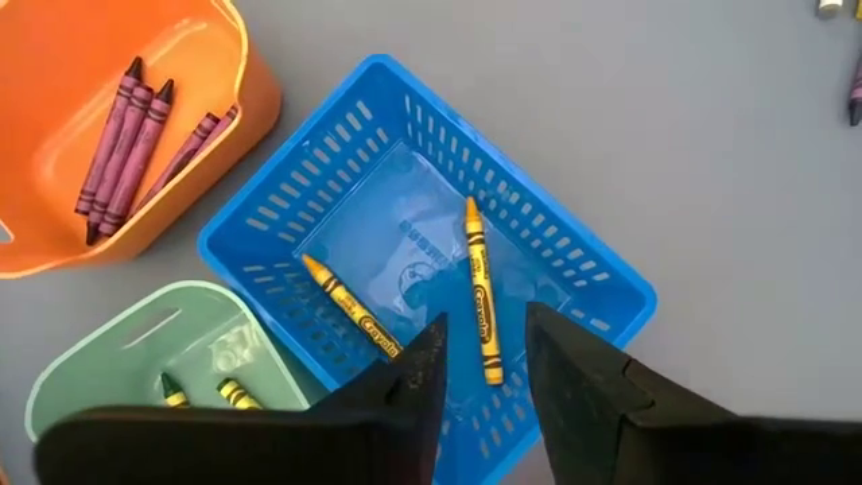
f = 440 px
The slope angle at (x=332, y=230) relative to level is 1°.
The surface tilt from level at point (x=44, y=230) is 83°.
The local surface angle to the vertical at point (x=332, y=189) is 13°.
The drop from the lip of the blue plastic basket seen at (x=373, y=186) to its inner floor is 5.5 centimeters.
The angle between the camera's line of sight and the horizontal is 83°.
